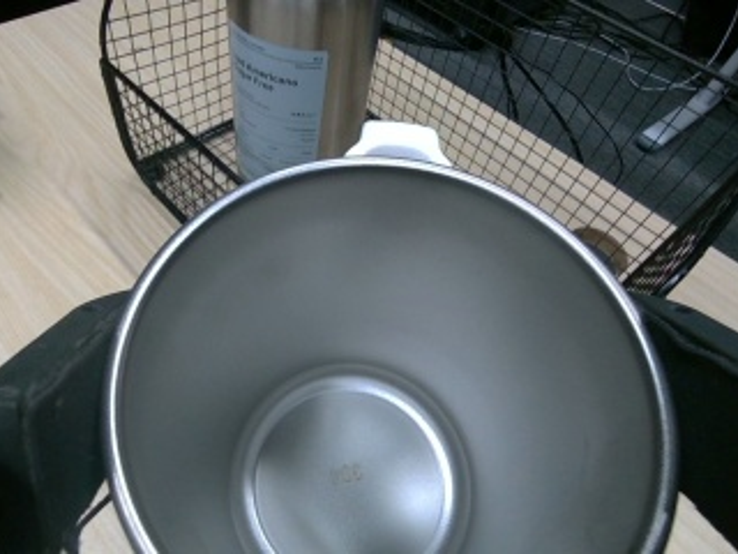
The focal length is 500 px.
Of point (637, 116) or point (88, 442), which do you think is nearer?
point (88, 442)

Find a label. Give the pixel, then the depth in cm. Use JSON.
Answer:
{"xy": [277, 98], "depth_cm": 27.9}

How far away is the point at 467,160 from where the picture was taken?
18.00 inches

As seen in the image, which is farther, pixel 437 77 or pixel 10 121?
pixel 437 77

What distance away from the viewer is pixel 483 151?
1.523 feet

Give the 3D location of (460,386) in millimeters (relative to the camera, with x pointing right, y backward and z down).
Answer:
(18, -103, 22)

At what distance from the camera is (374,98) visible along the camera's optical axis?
1.611 ft

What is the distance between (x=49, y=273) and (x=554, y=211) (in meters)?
0.39

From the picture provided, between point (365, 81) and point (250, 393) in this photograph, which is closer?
point (250, 393)

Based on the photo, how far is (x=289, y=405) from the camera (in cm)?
10.6

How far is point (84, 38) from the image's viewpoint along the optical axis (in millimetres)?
470

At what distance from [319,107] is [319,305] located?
8.42 inches

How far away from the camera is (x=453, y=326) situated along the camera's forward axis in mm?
100

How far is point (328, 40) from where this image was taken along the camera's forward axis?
0.836 ft

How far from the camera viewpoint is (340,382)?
0.364 feet

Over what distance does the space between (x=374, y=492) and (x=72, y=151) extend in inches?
15.72

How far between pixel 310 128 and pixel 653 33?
214.2 cm

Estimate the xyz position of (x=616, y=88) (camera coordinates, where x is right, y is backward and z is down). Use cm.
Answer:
(84.0, -176.4, -64.0)
